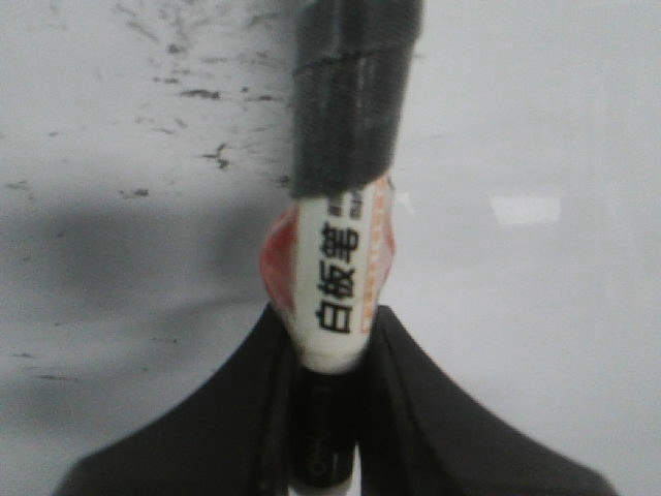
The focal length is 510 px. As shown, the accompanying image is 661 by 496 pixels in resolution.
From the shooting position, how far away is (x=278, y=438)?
73mm

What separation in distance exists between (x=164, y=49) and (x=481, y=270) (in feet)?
0.34

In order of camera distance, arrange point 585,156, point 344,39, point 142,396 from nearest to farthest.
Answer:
point 344,39
point 585,156
point 142,396

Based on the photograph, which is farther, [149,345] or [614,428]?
[614,428]

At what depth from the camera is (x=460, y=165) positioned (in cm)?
13.0

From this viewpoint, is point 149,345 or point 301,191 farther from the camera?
point 149,345

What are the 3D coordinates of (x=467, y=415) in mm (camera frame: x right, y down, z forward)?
(20, 28, 75)

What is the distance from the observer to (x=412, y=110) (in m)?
0.12

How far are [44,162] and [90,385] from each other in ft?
0.33

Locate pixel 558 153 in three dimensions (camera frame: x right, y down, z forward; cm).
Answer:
(5.7, -1.8, 12.8)

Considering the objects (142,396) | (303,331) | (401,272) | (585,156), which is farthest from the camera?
(142,396)

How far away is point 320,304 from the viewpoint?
0.09 meters

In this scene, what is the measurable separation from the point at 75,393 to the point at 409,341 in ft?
0.50

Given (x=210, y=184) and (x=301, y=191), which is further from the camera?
(x=210, y=184)

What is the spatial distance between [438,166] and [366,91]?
6.1 cm

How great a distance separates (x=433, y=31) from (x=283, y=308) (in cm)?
6.6

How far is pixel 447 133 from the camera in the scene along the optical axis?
0.12m

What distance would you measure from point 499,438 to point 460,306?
9.7 centimetres

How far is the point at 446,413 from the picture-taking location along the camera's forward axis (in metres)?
0.07

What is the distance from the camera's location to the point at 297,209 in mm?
87

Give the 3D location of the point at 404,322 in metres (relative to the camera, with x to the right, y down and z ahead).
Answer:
(0.024, 0.032, 0.168)

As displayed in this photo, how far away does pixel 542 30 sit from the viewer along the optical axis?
0.359 feet

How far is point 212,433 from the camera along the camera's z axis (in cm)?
6.7
